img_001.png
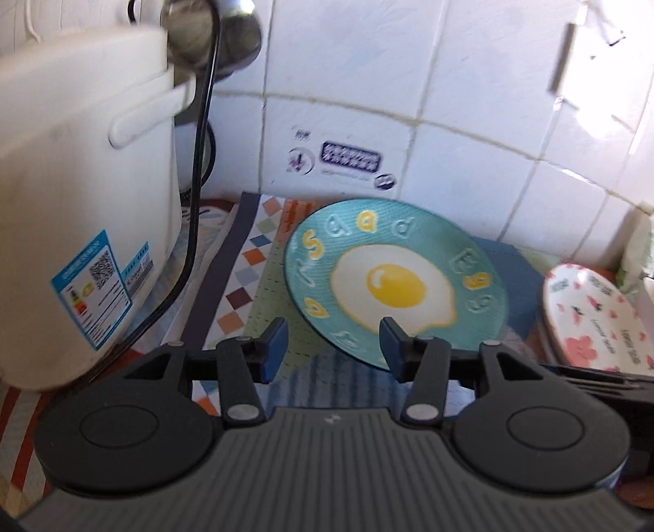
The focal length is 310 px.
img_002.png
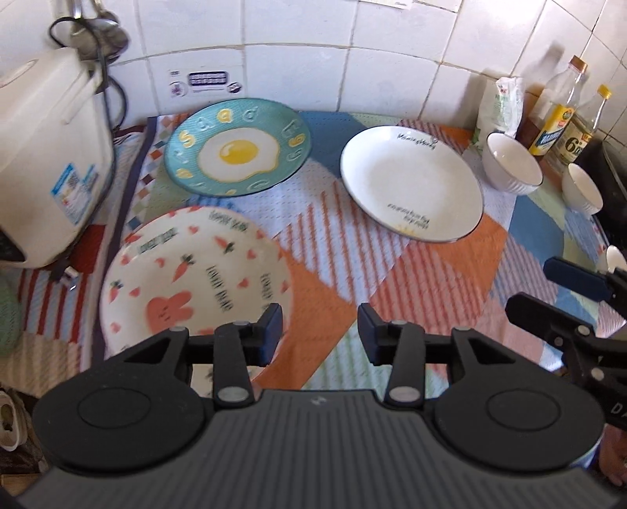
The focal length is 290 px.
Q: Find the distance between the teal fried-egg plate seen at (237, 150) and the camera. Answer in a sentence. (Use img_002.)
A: The depth is 38.1 cm.
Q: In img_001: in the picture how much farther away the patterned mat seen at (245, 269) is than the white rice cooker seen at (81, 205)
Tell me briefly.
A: By about 14.4 cm.
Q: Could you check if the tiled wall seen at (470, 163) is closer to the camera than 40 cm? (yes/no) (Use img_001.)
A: Yes
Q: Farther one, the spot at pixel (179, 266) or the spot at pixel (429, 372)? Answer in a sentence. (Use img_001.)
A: I'd go with the spot at pixel (179, 266).
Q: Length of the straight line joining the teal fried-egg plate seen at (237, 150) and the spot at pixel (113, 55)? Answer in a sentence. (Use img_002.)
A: They're about 23.8 cm apart.
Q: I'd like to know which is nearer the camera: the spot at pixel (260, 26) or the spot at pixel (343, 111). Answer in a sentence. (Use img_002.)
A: That would be the spot at pixel (260, 26).
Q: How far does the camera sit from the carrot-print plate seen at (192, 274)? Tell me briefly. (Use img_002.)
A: 28.7 cm from the camera.
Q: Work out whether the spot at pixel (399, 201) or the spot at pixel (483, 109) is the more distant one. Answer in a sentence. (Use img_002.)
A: The spot at pixel (483, 109) is further away.
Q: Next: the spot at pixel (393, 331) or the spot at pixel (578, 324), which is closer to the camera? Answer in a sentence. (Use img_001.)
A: The spot at pixel (393, 331) is closest.
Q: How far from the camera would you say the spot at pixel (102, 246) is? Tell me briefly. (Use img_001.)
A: Approximately 13.0 cm.
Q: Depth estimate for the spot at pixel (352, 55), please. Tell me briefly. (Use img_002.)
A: Somewhere near 36.8 cm.
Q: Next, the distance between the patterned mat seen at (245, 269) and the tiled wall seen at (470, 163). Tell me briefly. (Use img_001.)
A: Just about 25.3 cm.
